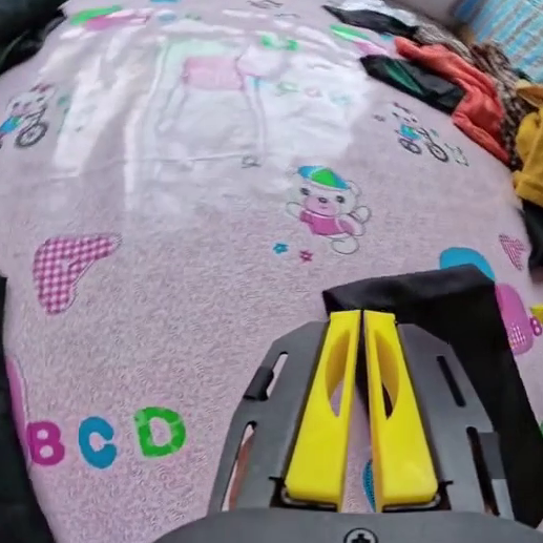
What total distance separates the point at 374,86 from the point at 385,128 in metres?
0.176

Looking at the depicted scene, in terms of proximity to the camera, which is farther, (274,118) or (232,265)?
(274,118)

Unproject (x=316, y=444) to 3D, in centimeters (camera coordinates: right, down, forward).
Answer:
(1.0, 4.4, 6.6)

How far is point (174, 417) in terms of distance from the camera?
244 mm

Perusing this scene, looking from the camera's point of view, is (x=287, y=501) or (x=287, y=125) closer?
(x=287, y=501)

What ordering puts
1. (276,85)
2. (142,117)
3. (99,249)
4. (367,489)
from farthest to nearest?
(276,85)
(142,117)
(99,249)
(367,489)

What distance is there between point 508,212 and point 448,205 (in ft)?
0.757

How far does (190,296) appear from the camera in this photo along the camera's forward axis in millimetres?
305

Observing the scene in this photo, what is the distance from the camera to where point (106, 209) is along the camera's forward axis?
33.1cm

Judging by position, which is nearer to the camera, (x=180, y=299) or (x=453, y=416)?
(x=453, y=416)

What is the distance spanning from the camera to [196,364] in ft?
0.900

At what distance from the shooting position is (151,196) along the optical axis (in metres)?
0.351

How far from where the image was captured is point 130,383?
248mm

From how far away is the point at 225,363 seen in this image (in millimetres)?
282

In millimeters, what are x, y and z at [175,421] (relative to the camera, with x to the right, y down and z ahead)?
(-93, 129, 243)

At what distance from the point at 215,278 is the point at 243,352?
3.29 inches

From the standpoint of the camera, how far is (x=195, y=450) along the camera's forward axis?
0.773 ft

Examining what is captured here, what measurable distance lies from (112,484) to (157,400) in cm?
9.1

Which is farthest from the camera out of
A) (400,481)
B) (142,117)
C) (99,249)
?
(142,117)

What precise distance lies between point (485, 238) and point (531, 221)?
20.8 cm

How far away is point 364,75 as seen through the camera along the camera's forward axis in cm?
63.8

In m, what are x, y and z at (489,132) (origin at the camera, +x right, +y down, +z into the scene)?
(0.590, -0.436, 0.652)

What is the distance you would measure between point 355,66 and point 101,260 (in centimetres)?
72.0
